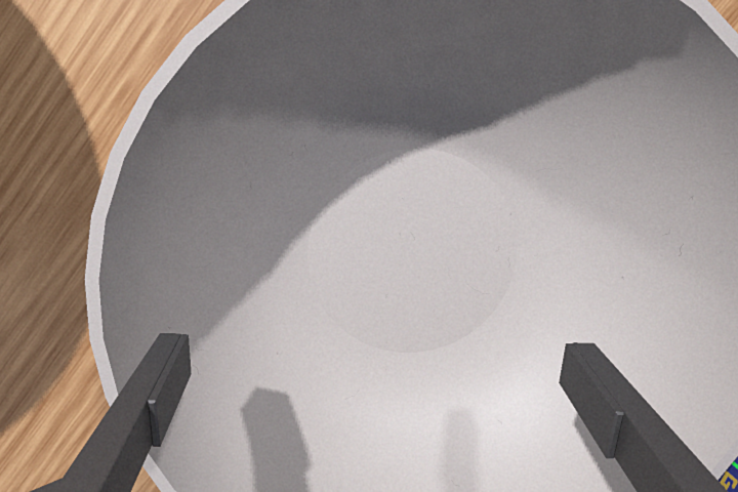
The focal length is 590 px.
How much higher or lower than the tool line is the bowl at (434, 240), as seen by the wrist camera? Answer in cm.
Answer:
0.9 centimetres up
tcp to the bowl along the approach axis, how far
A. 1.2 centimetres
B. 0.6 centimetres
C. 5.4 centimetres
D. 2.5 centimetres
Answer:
C
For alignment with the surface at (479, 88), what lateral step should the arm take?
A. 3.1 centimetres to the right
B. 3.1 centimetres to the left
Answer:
A
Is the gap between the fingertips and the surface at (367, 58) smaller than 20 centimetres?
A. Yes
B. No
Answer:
A
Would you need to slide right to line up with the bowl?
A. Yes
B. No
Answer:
A
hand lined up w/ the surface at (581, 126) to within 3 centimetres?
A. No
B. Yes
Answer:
A
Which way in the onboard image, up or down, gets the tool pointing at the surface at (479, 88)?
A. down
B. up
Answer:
B
